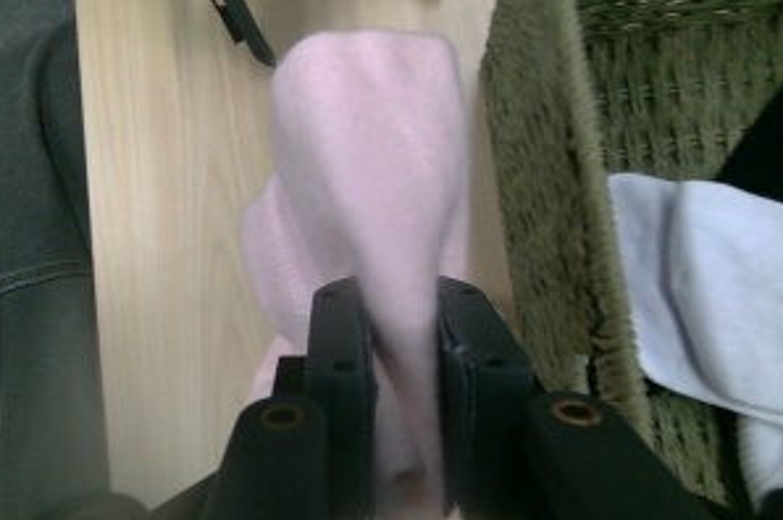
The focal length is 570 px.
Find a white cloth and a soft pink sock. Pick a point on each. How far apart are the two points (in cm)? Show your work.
White cloth: pixel (763, 284), depth ≈ 21.8 cm
Soft pink sock: pixel (358, 214), depth ≈ 10.8 cm
Difference across the image ≈ 15.9 cm
Depth difference = 21.8 − 10.8 = 11.0 cm
Distance = √(difference across the image² + depth difference²) = √(15.9² + 11.0²) = 19.3 cm
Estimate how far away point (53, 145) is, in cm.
38.8
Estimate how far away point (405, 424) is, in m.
0.093
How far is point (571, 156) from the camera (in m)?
0.165
